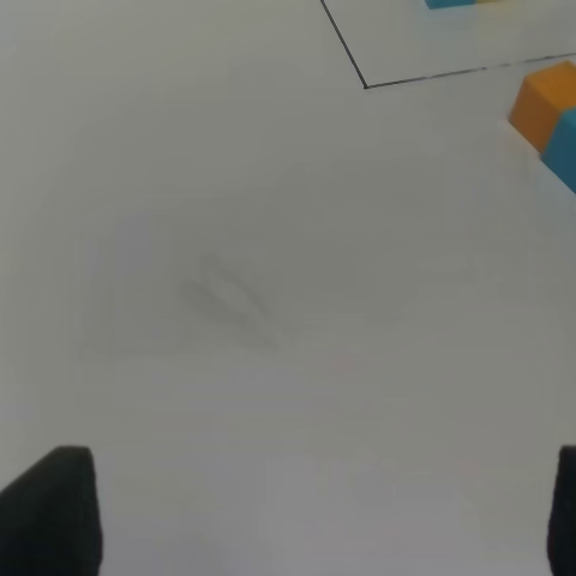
Compute the x-y correction (end-effector frame, no approach) needed to point the gripper at the orange cube at <557, 89>. Measure in mm. A rough figure will do. Return JSON. Use signs: + is right and down.
Answer:
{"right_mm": 158, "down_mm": -11}
Looking at this photo, what's the depth of the orange cube at <557, 89> in mm? A rough figure will do. Return JSON.
Answer:
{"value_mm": 475}
